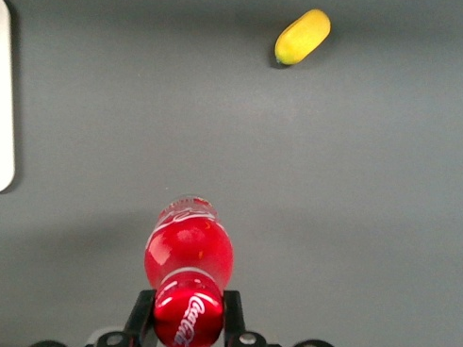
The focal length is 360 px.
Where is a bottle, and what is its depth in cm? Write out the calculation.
Position in the image: (190, 249)
Edge pixels: (147, 274), (230, 274)
Apparent size = 230 - 147 = 83 px
Real size ≈ 4.2 cm
Depth = focal length · real size / apparent size = 360 · 4.2 / 83 = 18.2 cm
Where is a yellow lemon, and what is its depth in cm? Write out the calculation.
Position in the image: (307, 32)
Edge pixels: (277, 58), (327, 15)
Apparent size = √((327 - 277)² + (58 - 15)²) = 66 px
Real size ≈ 8.4 cm
Depth = focal length · real size / apparent size = 360 · 8.4 / 66 = 45.8 cm
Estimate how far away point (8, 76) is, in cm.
47.8
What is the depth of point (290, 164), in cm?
54.2
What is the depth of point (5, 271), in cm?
51.6
